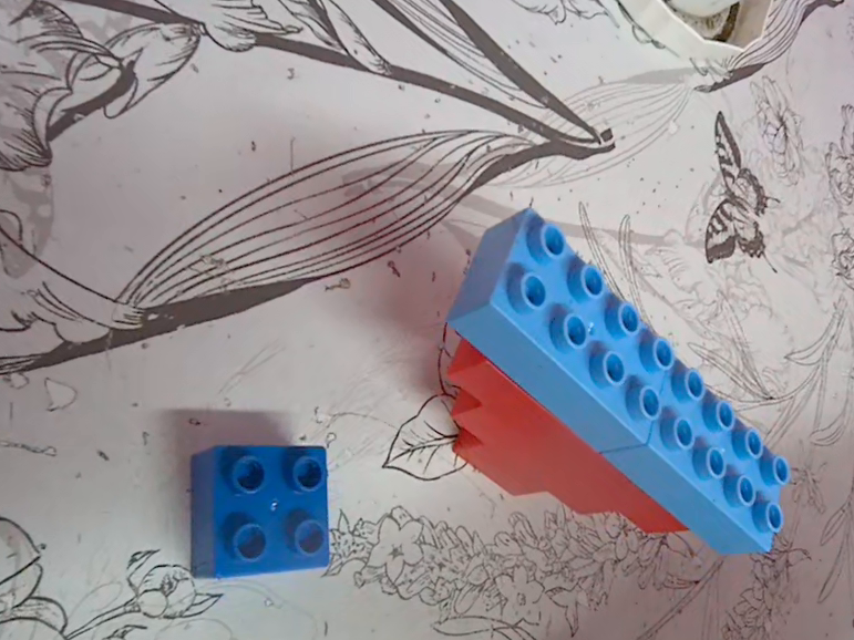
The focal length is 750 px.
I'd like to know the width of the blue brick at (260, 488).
Roughly 3.4 centimeters.
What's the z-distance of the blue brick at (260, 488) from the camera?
Roughly 19.3 centimeters.
